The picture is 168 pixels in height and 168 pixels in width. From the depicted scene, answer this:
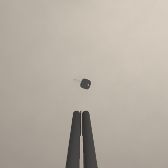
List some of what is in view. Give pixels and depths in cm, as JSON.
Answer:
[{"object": "key", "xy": [84, 83], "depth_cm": 27.7}]

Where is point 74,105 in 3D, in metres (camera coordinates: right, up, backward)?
(-0.022, -0.052, -0.289)

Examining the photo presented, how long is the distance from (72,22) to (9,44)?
0.485 feet

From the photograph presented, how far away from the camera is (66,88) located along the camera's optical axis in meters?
0.281

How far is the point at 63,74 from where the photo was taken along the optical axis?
0.274 m

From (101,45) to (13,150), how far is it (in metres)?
0.344

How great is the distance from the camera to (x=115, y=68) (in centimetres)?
27.8

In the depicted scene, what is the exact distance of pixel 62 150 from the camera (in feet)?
1.015

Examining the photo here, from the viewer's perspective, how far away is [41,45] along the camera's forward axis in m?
0.261

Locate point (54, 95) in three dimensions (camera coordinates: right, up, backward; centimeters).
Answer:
(-7.1, -2.7, -28.2)

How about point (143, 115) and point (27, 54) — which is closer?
point (27, 54)

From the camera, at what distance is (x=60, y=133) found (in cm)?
30.1

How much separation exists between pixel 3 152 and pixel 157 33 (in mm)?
477

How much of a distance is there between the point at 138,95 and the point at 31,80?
0.259 metres

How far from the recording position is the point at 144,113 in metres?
0.301

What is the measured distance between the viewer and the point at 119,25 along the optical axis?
261mm
